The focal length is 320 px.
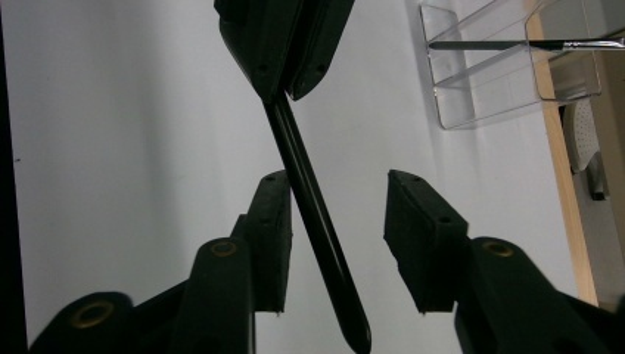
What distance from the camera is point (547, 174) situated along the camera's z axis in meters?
0.385

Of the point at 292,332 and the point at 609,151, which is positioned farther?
the point at 609,151

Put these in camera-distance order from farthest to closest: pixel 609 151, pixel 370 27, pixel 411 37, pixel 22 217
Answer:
pixel 609 151
pixel 411 37
pixel 370 27
pixel 22 217

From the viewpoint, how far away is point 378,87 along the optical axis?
0.270m

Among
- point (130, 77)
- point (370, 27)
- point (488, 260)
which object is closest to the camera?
point (488, 260)

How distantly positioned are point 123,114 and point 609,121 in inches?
60.45

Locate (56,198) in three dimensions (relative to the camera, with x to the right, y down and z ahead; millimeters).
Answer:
(-125, 11, 156)

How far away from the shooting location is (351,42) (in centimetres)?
26.2

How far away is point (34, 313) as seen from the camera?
0.482 feet

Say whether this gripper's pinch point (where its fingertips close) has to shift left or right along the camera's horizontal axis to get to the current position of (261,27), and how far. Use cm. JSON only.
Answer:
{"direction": "left", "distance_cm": 2.1}

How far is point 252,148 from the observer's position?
0.686ft

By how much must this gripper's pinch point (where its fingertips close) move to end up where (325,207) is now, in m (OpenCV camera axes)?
(-0.005, 0.002, -0.023)

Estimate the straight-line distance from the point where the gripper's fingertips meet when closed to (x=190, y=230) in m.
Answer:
0.109

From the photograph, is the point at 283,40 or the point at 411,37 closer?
the point at 283,40

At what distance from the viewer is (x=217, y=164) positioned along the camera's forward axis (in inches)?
7.73

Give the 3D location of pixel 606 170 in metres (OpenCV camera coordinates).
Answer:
(1.085, -0.023, 1.171)

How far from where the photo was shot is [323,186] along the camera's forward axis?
231 millimetres

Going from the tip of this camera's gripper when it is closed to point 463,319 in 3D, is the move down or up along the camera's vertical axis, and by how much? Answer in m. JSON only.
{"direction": "down", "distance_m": 0.023}

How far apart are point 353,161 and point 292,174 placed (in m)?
0.161

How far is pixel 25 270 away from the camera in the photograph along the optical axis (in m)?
0.147

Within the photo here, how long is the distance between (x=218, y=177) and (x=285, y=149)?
0.380 feet

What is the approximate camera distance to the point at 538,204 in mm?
367

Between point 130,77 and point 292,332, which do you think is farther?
point 292,332

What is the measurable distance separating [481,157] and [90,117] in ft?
1.084

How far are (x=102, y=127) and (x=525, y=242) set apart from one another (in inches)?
15.64

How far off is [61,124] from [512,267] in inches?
7.79

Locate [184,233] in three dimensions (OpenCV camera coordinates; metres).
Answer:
(-0.072, 0.033, 0.182)
